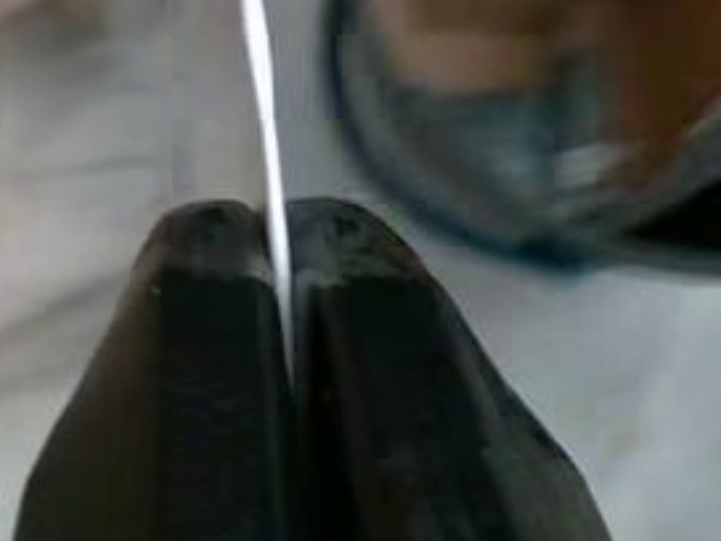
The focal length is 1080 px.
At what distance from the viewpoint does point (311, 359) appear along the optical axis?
7.4cm

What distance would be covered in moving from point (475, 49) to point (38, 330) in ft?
1.163

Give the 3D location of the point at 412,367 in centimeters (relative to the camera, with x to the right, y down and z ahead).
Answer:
(0.3, 0.6, 6.9)

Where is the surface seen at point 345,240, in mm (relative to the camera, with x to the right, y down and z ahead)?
(-1, -2, 83)

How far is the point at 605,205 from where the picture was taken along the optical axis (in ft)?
1.913

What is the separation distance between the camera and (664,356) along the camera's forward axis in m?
0.699

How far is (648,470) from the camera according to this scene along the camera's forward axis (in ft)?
2.277

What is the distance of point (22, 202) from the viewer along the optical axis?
732 mm

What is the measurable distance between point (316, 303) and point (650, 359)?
65.0 centimetres

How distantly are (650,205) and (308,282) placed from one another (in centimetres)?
51.5

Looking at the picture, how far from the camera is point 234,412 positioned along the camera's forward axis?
0.064m

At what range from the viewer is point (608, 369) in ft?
2.288

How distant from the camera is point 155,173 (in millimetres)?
727

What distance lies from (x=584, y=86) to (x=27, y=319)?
0.395 metres
